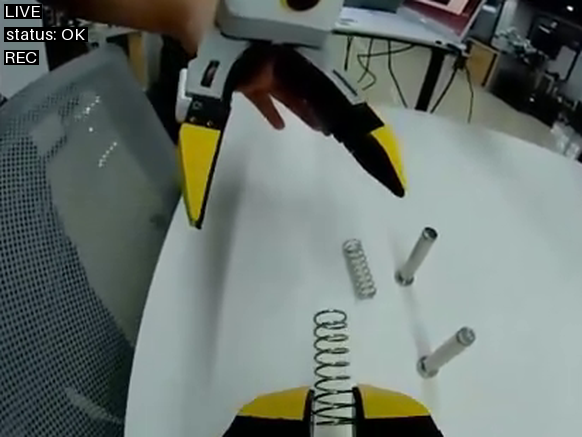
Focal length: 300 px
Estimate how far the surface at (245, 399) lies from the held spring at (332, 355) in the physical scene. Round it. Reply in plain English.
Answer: Straight-line distance, the held spring at (332, 355) to the surface at (245, 399): 7 centimetres.
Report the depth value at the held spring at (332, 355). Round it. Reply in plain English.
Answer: The depth at the held spring at (332, 355) is 19 centimetres.
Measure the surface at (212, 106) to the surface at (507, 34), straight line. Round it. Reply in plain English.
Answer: As the crow flies, the surface at (212, 106) to the surface at (507, 34) is 552 centimetres.
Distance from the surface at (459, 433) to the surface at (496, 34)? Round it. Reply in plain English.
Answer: The actual distance between the surface at (496, 34) and the surface at (459, 433) is close to 560 centimetres.
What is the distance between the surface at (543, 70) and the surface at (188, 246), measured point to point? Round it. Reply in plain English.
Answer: The surface at (188, 246) lies at a distance from the surface at (543, 70) of about 544 centimetres.
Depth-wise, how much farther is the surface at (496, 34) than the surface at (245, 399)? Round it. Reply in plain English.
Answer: The depth gap between the surface at (245, 399) and the farther surface at (496, 34) is 322 centimetres.
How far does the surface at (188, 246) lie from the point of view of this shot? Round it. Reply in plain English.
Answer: Looking through the camera, the surface at (188, 246) is about 25 centimetres away.
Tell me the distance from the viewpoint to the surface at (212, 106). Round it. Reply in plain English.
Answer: The surface at (212, 106) sits 14 centimetres from the camera.
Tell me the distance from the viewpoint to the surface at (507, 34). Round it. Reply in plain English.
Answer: The camera sees the surface at (507, 34) at a depth of 322 centimetres.
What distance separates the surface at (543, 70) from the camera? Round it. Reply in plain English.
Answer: In camera coordinates, the surface at (543, 70) has a depth of 303 centimetres.
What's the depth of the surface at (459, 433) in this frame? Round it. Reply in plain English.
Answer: By my estimate, the surface at (459, 433) is 14 centimetres from the camera.
